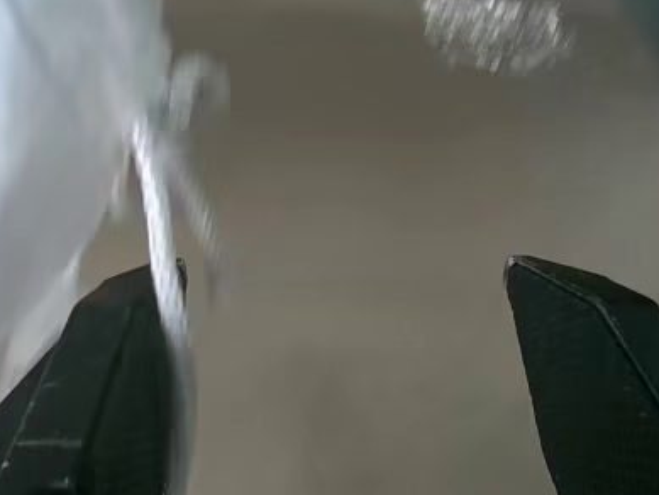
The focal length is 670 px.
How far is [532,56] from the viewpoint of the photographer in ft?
0.765

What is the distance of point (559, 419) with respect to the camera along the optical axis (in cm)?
8.5

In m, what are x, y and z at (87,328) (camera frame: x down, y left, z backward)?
(0.009, 0.027, -0.073)

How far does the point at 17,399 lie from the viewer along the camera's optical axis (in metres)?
0.066

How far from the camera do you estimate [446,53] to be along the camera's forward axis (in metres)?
0.219

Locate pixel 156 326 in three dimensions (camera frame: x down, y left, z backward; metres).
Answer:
(0.010, 0.021, -0.080)

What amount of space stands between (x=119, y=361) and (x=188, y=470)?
3.6cm

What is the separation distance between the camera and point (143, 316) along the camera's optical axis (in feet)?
0.251

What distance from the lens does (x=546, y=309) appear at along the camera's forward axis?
0.091 metres

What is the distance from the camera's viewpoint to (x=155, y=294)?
0.264ft

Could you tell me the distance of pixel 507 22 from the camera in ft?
0.796

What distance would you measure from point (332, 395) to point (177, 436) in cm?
3.7

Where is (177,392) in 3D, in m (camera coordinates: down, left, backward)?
(0.019, 0.020, -0.085)

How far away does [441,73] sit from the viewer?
21.0 centimetres

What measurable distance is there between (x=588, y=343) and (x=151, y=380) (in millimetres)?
50
